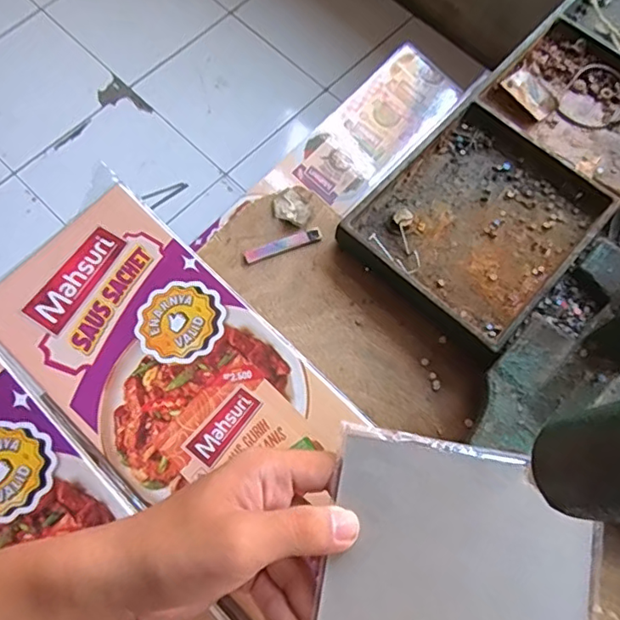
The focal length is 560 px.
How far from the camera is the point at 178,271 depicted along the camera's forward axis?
0.374m

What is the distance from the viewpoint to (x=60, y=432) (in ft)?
1.065

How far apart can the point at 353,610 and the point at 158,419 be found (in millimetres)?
161

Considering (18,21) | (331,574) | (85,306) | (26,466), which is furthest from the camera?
(18,21)

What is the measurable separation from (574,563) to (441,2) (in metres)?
1.511

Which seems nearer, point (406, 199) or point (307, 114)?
point (406, 199)

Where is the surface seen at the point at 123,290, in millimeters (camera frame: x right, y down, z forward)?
(-124, -13, 372)

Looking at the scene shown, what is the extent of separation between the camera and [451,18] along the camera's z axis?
57.70 inches

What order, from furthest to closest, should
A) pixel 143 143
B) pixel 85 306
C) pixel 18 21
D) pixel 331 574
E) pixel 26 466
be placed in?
1. pixel 18 21
2. pixel 143 143
3. pixel 85 306
4. pixel 26 466
5. pixel 331 574

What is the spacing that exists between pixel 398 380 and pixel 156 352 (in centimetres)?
15.8

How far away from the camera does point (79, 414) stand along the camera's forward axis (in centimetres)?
35.3

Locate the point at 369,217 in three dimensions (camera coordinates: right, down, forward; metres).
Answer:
(0.041, -0.064, 0.386)

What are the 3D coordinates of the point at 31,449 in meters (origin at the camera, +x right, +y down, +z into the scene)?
(-0.159, 0.080, 0.321)

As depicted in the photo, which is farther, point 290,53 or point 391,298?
point 290,53

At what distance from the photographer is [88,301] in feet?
1.211

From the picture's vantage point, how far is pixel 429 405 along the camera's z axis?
1.185 ft

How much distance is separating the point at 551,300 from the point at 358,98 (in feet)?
2.287

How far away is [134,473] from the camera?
34.1 cm

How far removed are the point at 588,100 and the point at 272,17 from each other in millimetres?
1223

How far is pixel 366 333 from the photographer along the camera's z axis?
37.5cm

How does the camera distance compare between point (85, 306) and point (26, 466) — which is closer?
point (26, 466)

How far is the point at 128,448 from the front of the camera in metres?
0.344

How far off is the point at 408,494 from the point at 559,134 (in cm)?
29.3
